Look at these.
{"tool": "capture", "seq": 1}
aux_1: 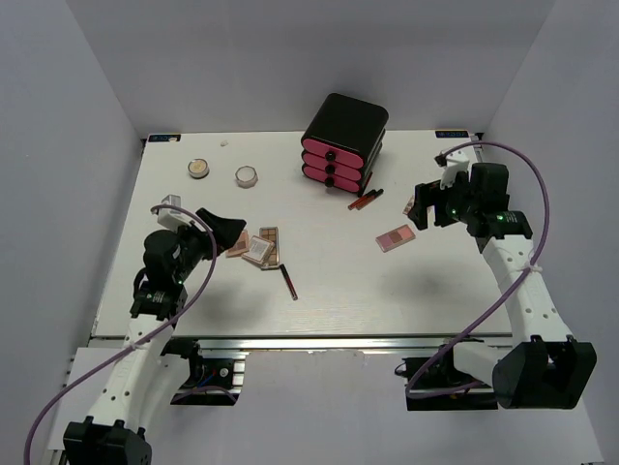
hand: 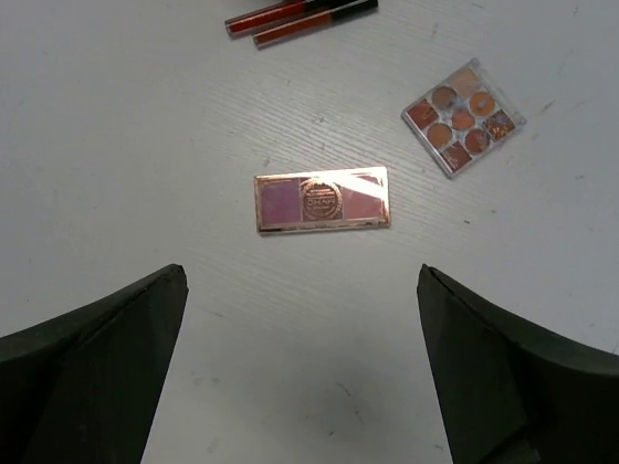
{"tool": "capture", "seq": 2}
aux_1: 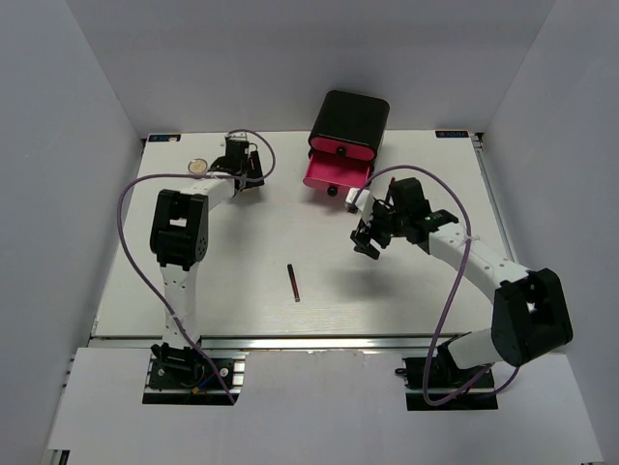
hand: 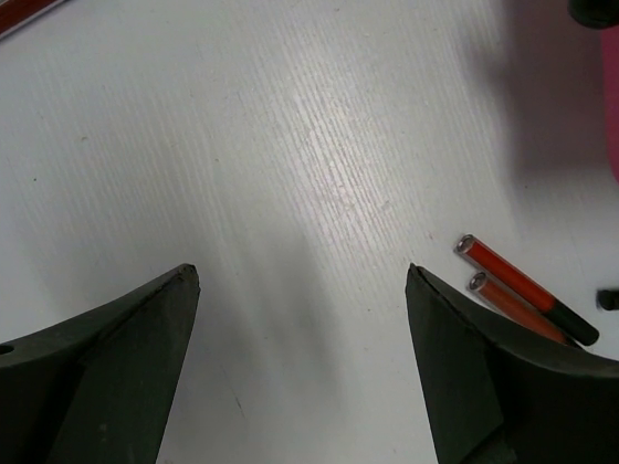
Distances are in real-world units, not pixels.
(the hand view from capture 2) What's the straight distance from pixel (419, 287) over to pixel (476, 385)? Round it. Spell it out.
Five centimetres.
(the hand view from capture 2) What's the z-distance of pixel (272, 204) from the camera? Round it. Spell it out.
Twenty-five centimetres.
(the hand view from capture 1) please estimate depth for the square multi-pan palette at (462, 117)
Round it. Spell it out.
Thirty-three centimetres.
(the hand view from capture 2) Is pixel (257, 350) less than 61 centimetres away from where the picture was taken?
Yes.
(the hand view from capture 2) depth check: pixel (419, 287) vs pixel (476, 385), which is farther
Pixel (419, 287).
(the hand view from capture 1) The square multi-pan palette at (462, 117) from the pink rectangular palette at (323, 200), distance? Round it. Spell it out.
Thirteen centimetres.
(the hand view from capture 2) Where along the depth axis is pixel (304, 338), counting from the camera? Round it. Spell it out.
Twenty-five centimetres.
